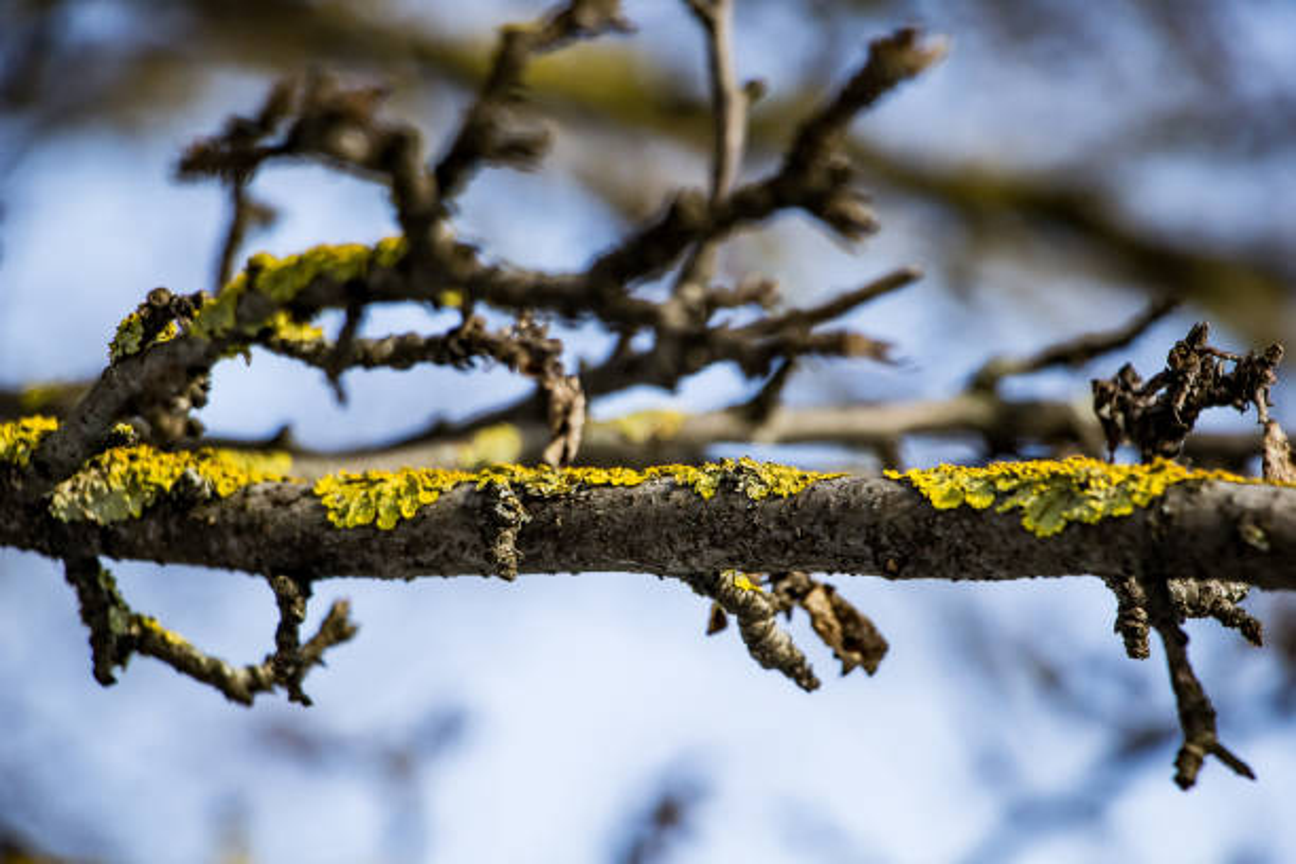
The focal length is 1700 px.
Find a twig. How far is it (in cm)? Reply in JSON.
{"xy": [1072, 348], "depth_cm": 40.2}
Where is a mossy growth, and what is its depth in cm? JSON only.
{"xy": [541, 483], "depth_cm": 24.7}
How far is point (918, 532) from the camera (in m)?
0.229
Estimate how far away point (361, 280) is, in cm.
22.1
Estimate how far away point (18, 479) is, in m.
0.270
